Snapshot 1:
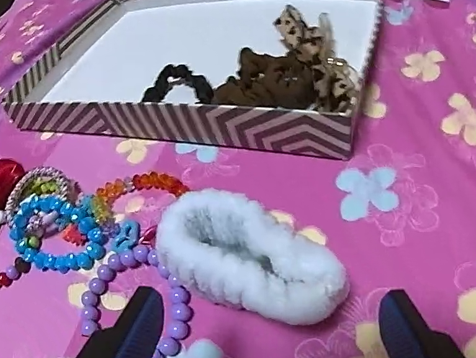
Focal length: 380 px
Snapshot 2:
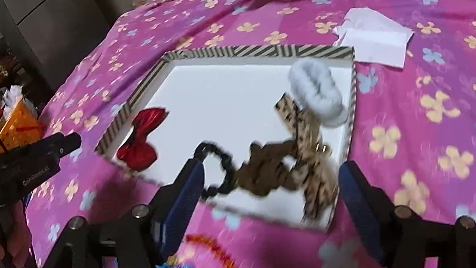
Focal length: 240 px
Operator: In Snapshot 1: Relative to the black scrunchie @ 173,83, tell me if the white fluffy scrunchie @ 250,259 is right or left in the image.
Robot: Right
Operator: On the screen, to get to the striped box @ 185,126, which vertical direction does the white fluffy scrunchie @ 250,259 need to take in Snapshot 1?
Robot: Up
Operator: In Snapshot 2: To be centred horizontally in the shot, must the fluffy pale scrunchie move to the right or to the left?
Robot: Left
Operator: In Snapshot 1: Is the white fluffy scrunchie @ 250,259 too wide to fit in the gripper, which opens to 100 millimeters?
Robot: No
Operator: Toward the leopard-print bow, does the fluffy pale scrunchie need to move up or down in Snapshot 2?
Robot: Down
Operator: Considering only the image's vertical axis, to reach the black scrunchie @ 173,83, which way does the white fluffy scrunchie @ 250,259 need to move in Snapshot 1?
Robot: Up
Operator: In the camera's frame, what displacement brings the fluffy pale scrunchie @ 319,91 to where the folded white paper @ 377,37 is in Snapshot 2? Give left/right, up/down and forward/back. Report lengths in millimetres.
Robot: 109 millimeters to the right, 84 millimeters up, 74 millimeters forward
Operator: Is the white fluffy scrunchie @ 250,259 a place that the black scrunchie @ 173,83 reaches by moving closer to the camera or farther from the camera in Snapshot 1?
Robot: Closer
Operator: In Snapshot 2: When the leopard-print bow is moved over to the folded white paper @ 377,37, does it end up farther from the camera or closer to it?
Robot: Farther
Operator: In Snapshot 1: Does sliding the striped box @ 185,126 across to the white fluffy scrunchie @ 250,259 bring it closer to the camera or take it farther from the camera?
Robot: Closer
